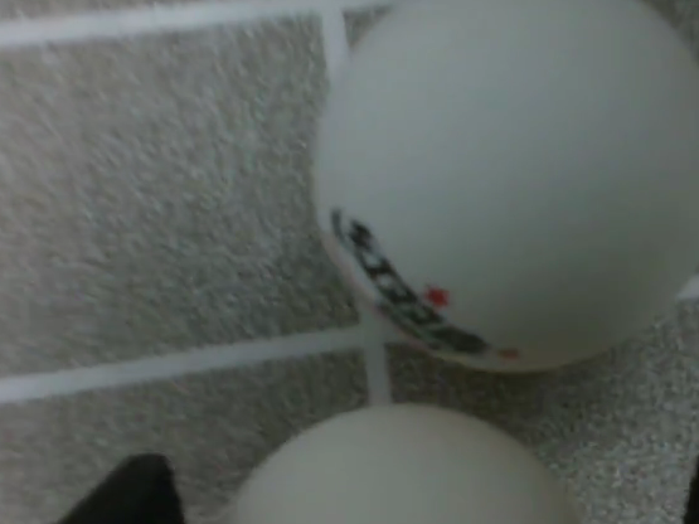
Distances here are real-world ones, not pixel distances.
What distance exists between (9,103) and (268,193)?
0.030 meters

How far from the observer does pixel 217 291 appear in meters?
0.130

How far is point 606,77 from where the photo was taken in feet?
0.317

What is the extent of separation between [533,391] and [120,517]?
5.4cm

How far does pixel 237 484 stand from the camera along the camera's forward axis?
13.2 centimetres

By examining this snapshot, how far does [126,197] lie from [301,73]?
24mm

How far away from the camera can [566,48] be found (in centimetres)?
9.7

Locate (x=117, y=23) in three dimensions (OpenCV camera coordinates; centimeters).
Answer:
(-2.5, -2.6, 12.7)

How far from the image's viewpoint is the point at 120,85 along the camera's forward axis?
0.128 m

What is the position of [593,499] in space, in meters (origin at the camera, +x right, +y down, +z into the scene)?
(0.029, 0.029, 0.136)

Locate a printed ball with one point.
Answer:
(519, 166)

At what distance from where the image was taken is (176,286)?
0.130m

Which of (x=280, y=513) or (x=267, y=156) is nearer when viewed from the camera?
(x=280, y=513)

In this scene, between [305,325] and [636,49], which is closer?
[636,49]

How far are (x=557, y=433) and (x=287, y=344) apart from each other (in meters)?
0.034

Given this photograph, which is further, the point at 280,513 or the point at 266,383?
the point at 266,383

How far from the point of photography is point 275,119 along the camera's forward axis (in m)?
0.129

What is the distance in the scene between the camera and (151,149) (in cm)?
12.8
